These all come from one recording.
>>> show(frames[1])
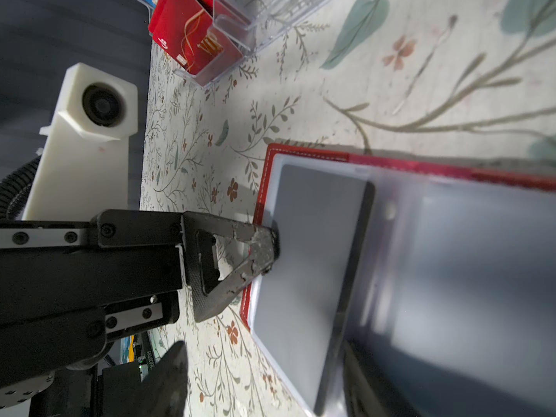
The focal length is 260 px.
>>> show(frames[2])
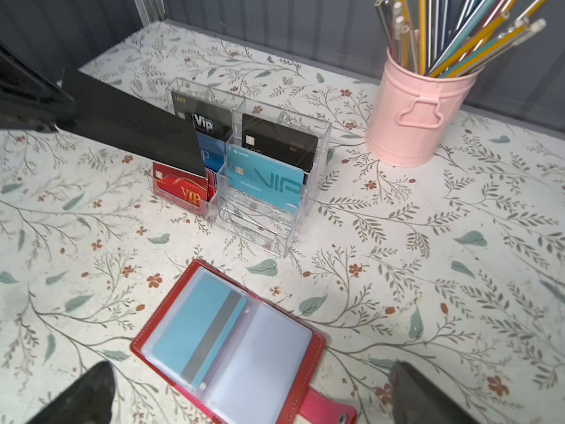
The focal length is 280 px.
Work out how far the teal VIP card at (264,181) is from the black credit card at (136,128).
approximately 16.3 cm
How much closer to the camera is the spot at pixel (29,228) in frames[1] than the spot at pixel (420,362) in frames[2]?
13.5 cm
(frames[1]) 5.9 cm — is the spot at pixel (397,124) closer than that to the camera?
no
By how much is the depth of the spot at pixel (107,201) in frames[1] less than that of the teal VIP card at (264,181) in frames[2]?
15.4 cm
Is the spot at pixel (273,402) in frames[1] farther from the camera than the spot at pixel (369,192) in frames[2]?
no
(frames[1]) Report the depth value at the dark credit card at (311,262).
approximately 11.0 cm
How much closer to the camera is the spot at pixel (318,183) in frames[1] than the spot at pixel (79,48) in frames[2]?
45.9 cm
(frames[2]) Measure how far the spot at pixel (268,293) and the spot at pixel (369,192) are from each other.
approximately 17.3 cm
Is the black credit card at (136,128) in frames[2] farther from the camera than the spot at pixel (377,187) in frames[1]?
yes
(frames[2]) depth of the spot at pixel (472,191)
approximately 36.2 cm
